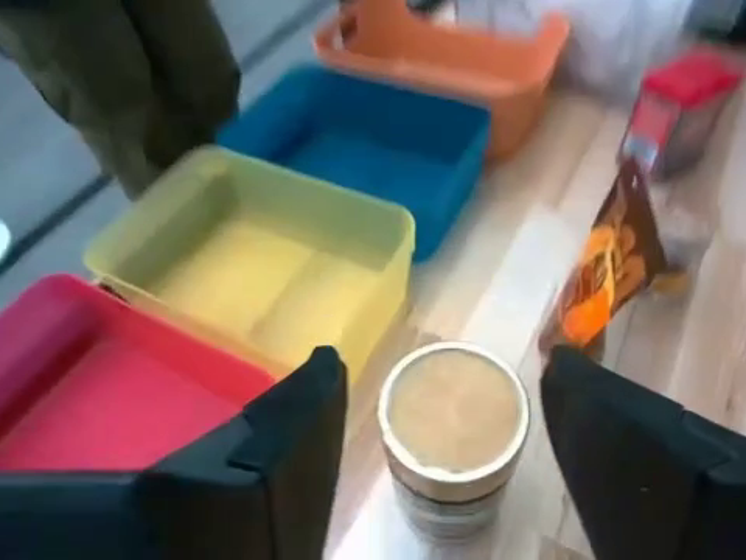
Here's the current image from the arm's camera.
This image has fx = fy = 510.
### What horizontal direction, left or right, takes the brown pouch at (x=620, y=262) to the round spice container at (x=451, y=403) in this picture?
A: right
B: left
B

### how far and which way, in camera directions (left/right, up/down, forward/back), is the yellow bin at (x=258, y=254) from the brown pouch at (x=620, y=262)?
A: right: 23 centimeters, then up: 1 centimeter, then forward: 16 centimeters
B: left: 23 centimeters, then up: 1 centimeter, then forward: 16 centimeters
B

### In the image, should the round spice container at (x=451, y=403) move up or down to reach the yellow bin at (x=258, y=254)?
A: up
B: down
A

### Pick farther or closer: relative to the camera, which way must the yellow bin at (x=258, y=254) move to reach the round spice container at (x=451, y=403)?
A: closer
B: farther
A

